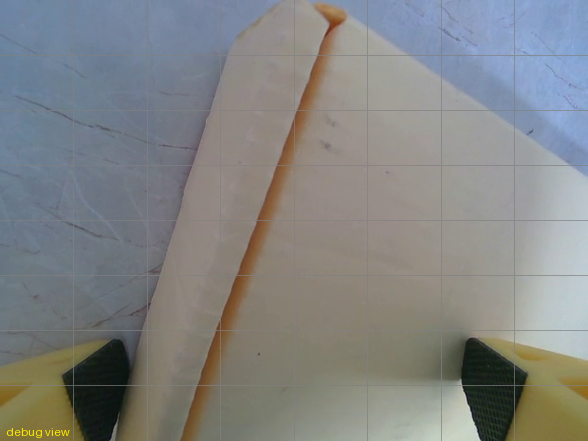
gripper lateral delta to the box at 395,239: 2.7 cm right
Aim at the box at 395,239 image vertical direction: up
